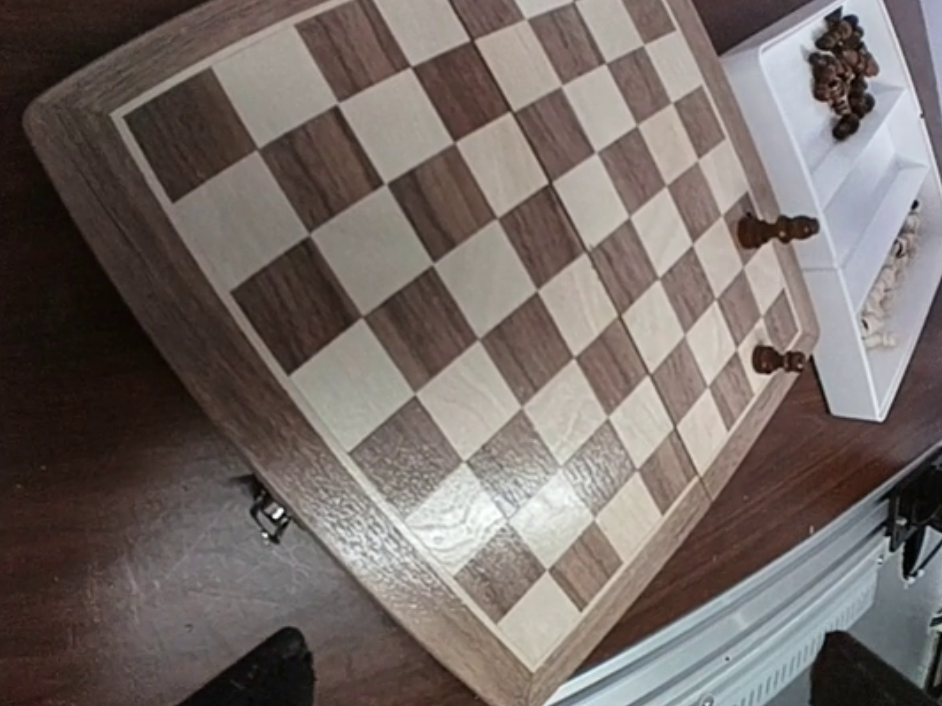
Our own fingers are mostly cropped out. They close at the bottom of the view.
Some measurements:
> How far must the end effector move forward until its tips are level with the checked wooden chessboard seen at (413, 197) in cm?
about 12.7 cm
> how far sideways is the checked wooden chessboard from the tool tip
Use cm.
5.0 cm to the left
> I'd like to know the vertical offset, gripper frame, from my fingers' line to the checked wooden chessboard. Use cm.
6.0 cm up
